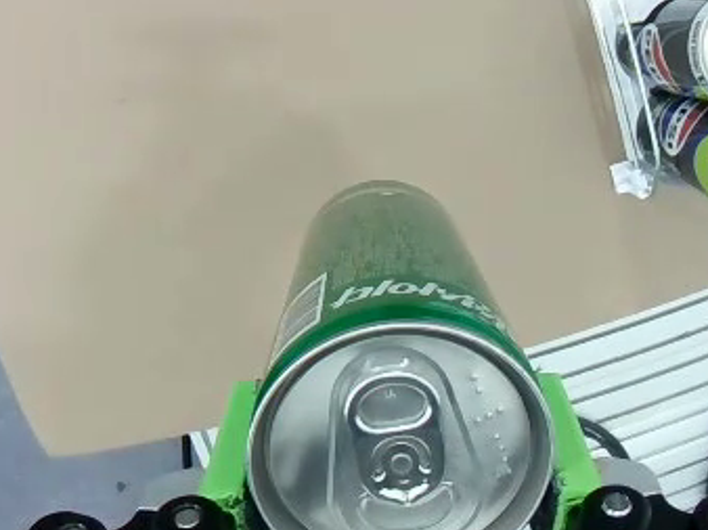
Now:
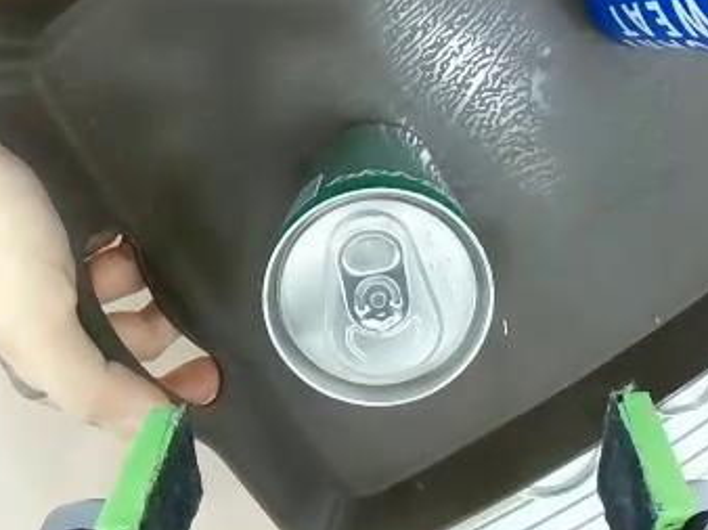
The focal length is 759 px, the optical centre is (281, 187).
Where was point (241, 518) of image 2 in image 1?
hidden
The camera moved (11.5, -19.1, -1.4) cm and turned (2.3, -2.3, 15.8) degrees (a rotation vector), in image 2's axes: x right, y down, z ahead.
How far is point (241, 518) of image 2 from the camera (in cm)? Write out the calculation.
Match in image 1: hidden, so can't triangulate
Depth ≈ 52.4 cm
